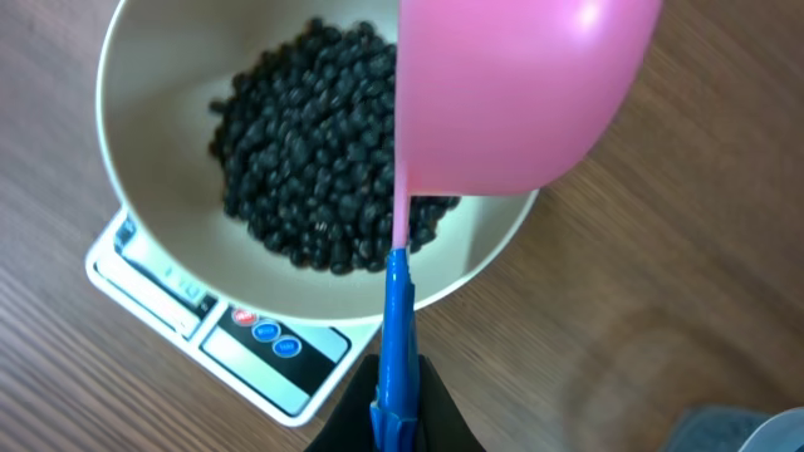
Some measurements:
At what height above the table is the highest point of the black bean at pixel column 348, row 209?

Approximately 2.4 inches

